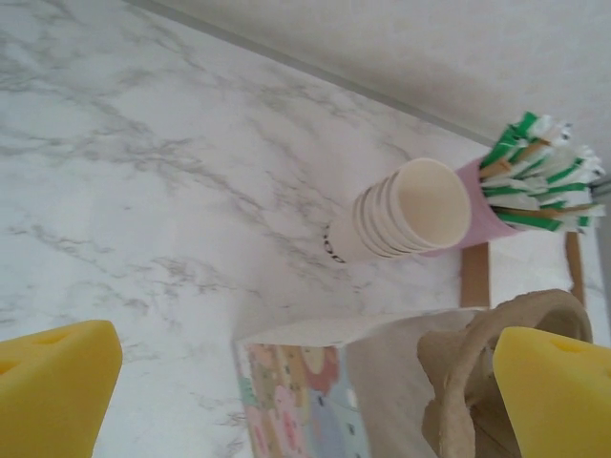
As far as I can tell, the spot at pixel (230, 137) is 496 millimeters from the camera.
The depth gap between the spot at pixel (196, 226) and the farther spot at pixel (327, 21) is 69 millimeters.
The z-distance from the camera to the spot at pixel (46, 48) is 433 millimeters.
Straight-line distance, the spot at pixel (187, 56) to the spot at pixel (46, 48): 162 millimeters.
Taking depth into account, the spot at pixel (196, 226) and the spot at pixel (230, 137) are 132 millimeters apart.
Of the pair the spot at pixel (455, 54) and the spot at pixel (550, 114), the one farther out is the spot at pixel (550, 114).
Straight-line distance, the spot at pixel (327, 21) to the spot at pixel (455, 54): 196 millimeters.
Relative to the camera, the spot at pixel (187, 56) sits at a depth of 502 millimeters.
